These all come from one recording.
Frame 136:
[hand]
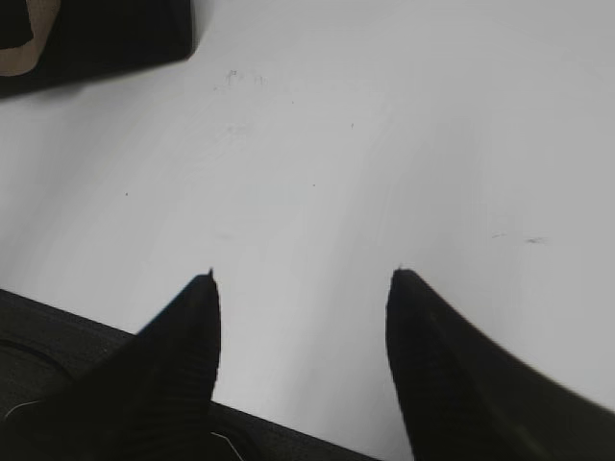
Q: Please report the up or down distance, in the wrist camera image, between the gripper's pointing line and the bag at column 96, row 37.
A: 0.043 m up.
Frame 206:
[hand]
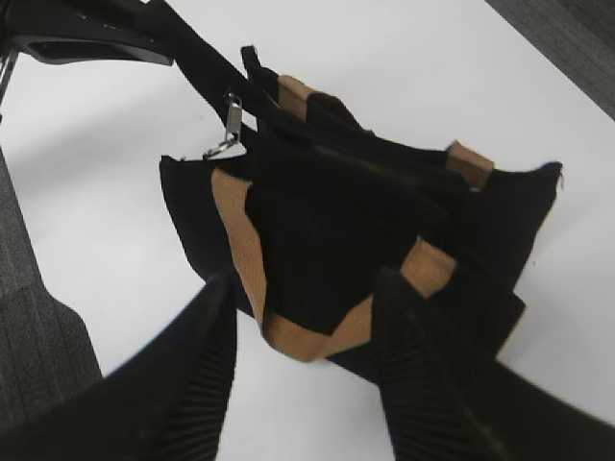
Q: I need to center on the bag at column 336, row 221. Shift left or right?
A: Right.
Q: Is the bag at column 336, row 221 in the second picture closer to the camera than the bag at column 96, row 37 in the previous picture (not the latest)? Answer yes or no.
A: Yes.
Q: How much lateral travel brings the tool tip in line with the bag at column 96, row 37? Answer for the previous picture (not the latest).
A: 0.165 m left.
